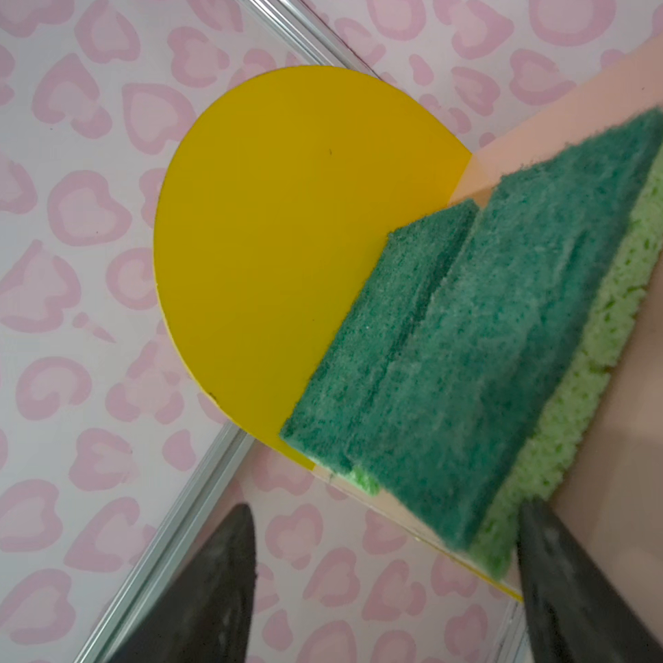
[request] from the fingertips, is the green sponge @ 419,253 under 6 centimetres away
Reply YES or NO.
[reply] NO.
